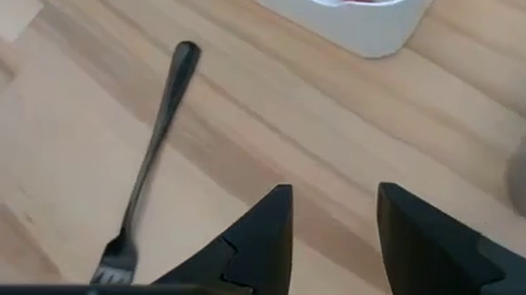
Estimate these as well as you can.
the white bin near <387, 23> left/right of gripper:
right
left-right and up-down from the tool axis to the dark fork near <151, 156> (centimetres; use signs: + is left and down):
[11.2, 6.1]
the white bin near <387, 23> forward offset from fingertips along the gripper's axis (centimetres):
12.8
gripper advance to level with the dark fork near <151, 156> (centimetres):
15.9
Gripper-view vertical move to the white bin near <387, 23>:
up
